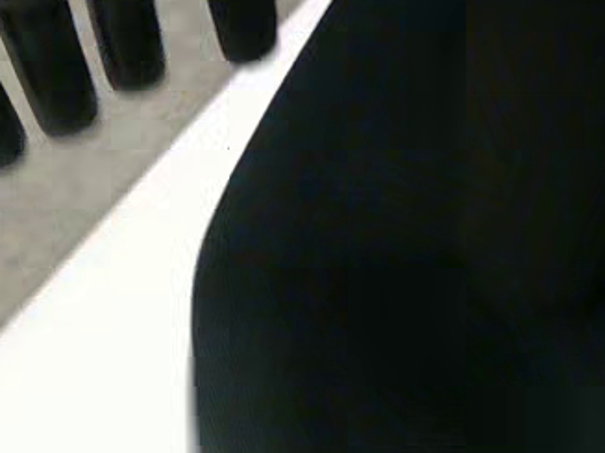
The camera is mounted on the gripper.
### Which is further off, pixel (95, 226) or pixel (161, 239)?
Pixel (95, 226).

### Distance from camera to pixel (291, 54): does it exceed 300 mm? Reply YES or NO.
YES.

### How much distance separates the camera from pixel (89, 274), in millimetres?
539 mm.

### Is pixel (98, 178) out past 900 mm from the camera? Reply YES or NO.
NO.

